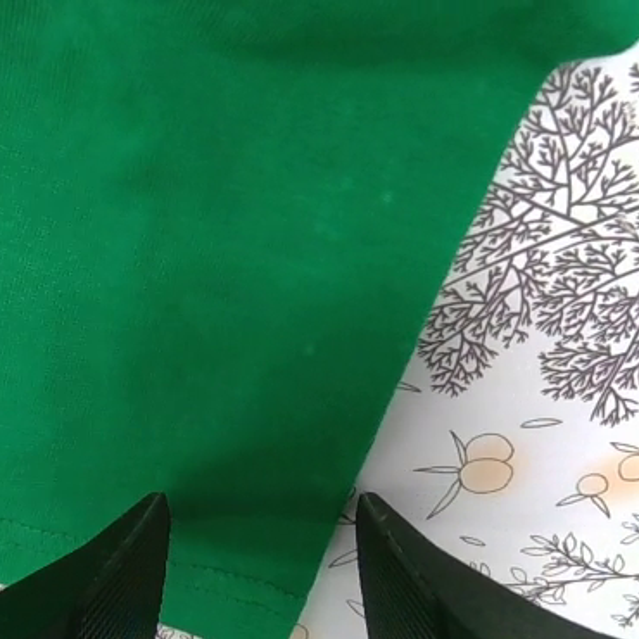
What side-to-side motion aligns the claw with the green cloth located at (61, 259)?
1.5 inches left.
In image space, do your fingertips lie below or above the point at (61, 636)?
Above.
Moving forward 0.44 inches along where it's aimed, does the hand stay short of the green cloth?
Yes.
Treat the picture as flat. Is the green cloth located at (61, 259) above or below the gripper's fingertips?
Above.
